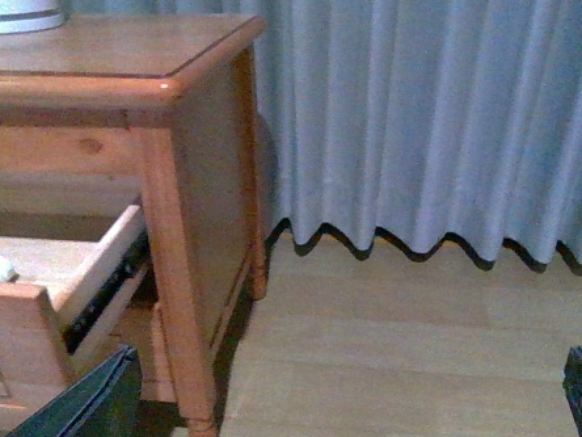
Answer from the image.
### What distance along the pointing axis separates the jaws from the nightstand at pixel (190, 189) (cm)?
Estimated 40.2 centimeters.

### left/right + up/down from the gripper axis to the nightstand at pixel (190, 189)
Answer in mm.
Go 125 millimeters left and 139 millimeters down.

